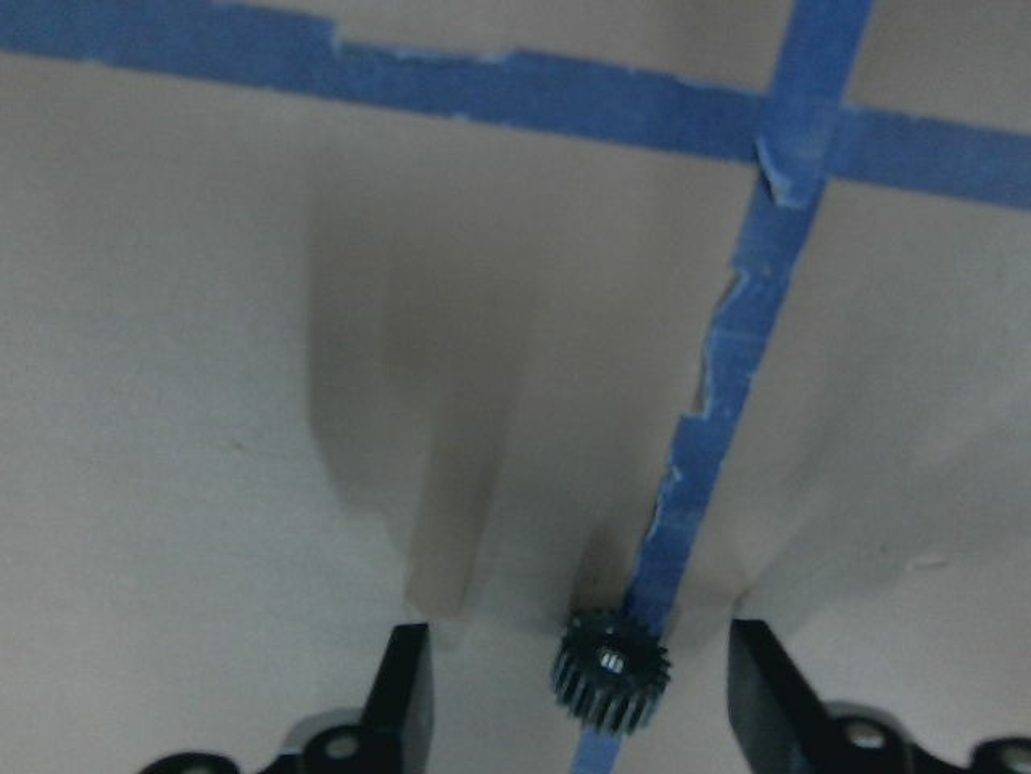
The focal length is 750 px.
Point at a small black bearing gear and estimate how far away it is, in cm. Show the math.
Pixel: (609, 676)
Edge pixels: (585, 724), (634, 621)
Apparent span = √((634 - 585)² + (724 - 621)²) = 114 px
Real span ≈ 2.1 cm
Distance from the camera = focal length · real span / apparent span = 750 · 2.1 / 114 = 13.8 cm
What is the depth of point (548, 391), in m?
0.13
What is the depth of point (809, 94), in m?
0.10
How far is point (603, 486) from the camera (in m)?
0.14
